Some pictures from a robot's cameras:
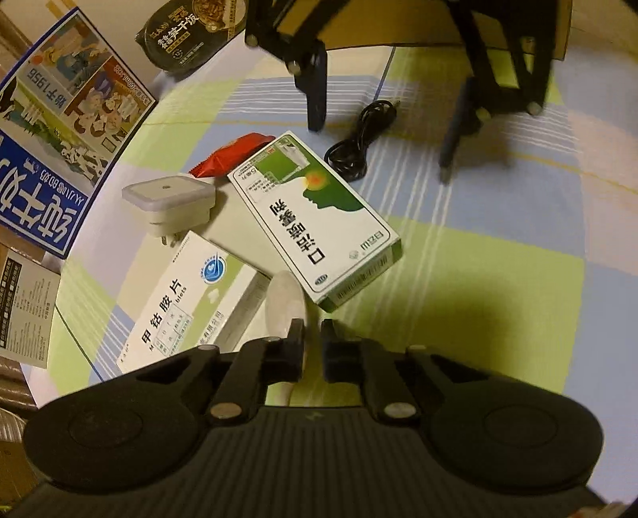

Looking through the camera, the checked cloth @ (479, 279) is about 14.2 cm away.
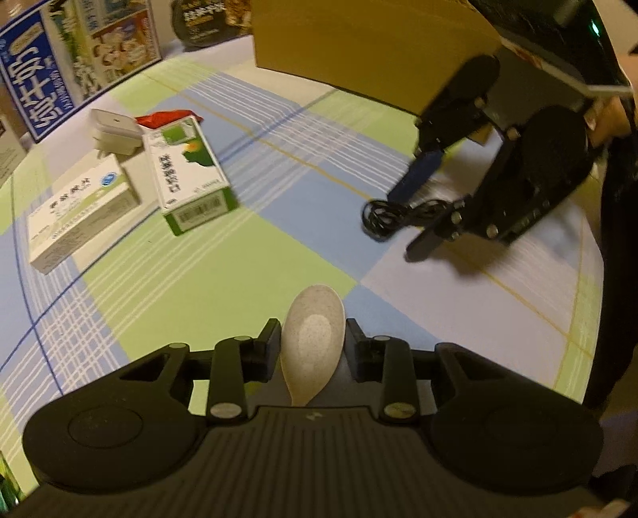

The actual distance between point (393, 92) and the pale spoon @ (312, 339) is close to 28.6 cm.
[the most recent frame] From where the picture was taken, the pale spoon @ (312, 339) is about 14.2 cm away.
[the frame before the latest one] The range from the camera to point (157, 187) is 19.3 cm.
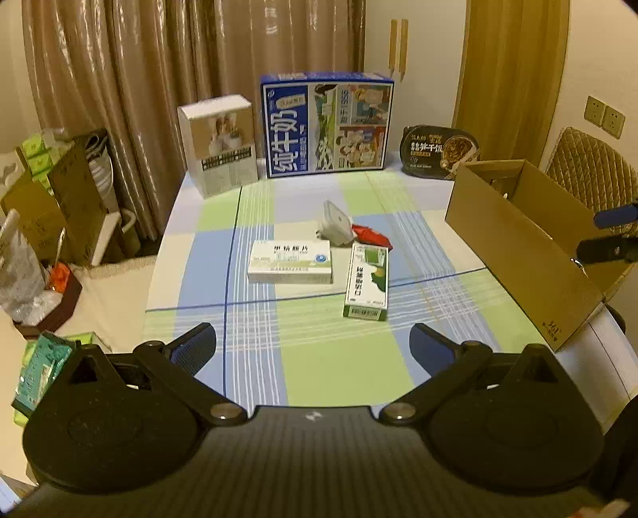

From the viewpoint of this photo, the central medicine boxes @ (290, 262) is 41.1 cm away.
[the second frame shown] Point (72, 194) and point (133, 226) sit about 7.7 cm from each other.
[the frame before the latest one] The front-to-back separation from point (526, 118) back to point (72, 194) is 7.7 cm.
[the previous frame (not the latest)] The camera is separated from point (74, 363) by 14.8 cm.
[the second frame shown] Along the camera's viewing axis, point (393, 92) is 29.3 cm out.
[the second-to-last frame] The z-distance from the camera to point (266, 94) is 31.7 cm.
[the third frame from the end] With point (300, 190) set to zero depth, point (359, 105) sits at 5.6 cm.
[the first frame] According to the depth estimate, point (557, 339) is 11.2 cm from the camera.
